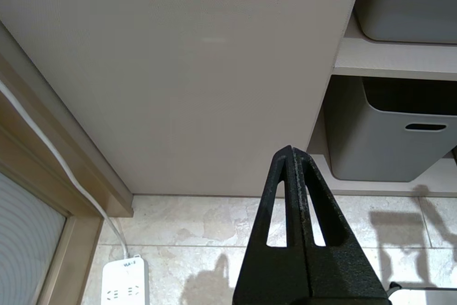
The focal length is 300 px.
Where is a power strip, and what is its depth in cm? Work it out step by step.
Pixel: (124, 294)
Opposite edges: (101, 288), (147, 288)
Span in the image = 147 − 101 = 46 px
True span ≈ 10.6 cm
Depth = focal length × true span ÷ span in the image = 300 × 10.6 ÷ 46 = 69.1 cm
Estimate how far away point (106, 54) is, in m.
0.40
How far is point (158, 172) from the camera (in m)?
0.69
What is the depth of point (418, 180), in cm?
84.4
